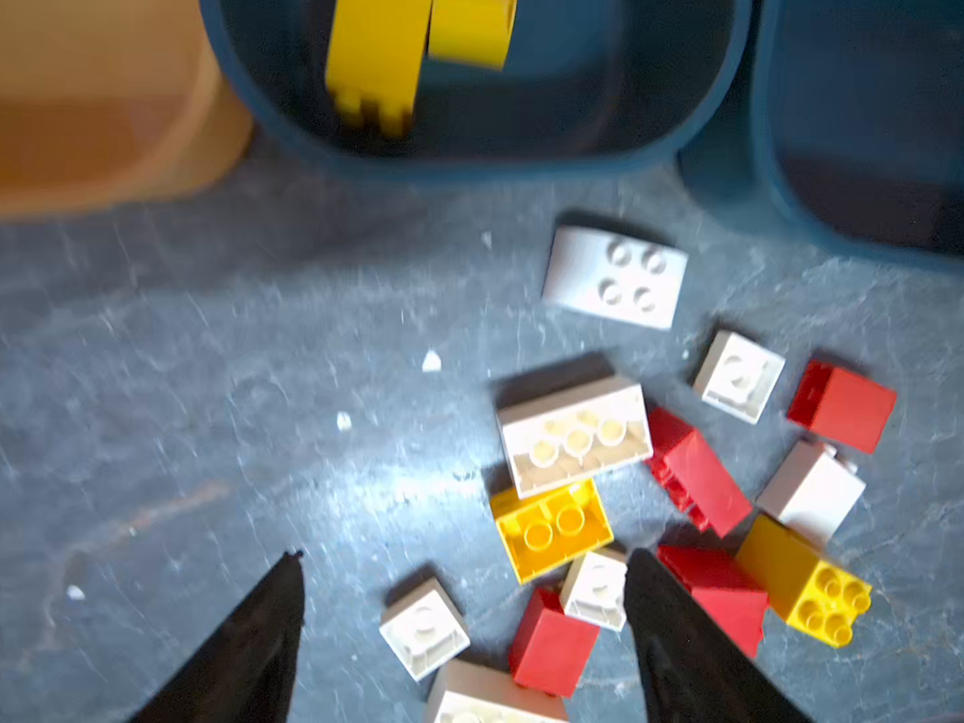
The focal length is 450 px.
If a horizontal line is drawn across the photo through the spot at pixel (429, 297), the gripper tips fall below it.
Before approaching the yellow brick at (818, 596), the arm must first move 16.2 cm right and 10.9 cm down.
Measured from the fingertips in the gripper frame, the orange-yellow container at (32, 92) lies 17.0 cm left, 8.4 cm up and 13.9 cm forward.
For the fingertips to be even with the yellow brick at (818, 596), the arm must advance 6.6 cm.
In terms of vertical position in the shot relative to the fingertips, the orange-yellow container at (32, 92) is further up.
